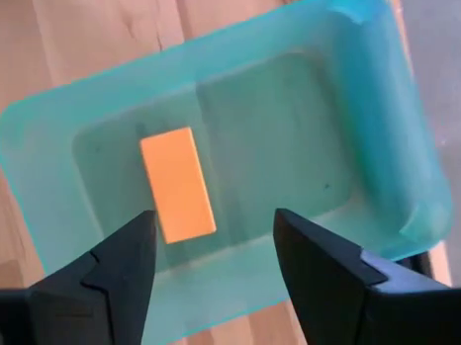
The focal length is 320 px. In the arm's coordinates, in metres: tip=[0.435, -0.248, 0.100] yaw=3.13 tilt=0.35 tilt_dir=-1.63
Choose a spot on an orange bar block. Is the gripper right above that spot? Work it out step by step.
Orange bar block: at (177, 183)
Spot straight below the gripper: (205, 199)
Error right in the picture ~ -0.015 m
Error up in the picture ~ 0.009 m
Picture right, in the arm's axes = (cos(yaw), sin(yaw)) = (cos(3.13), sin(3.13)) = (-1.000, 0.012)
Picture up, in the arm's axes = (-sin(yaw), cos(yaw)) = (-0.012, -1.000)
Move = error right * picture right + error up * picture up = -0.015 * (-1.000, 0.012) + 0.009 * (-0.012, -1.000) = (0.015, -0.009) m
Target = tip + move = (0.435, -0.248) + (0.015, -0.009) = (0.450, -0.257) m
Length of the move = sqrt(0.015**2 + (-0.009)**2) = 0.017 m
Lined up (within 0.02 m)? 0.017 < 0.02, so yes
